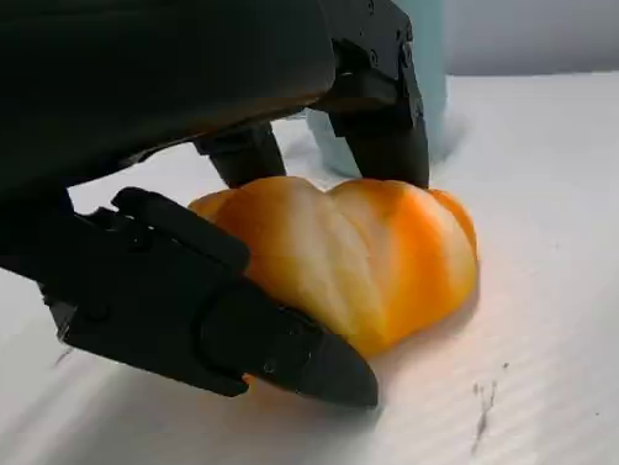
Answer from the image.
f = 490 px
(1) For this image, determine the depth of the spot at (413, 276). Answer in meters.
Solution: About 0.130 meters
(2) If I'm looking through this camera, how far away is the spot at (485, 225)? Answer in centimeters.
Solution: About 18.4 centimeters
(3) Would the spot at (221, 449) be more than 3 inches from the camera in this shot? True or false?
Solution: True
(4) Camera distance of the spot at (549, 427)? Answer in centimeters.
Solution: About 11.1 centimeters
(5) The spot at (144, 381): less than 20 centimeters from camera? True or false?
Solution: True
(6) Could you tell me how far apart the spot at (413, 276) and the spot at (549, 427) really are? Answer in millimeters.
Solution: About 48 millimeters
